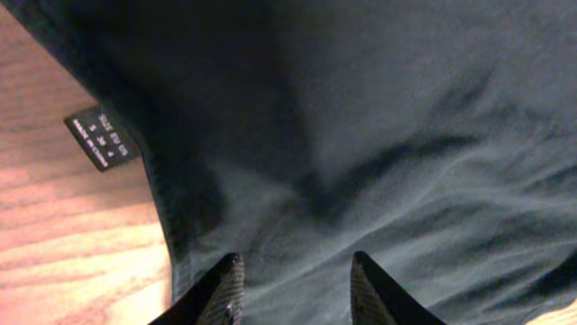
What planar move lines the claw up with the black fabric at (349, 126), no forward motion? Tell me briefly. Jog 0.023 m to the right and 0.036 m up.
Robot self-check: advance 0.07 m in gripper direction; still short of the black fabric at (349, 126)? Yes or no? no
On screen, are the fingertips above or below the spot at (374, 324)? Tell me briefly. In the photo, the fingertips are above the spot at (374, 324).
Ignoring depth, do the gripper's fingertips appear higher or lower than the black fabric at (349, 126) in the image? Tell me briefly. In the image, the gripper's fingertips appear lower than the black fabric at (349, 126).
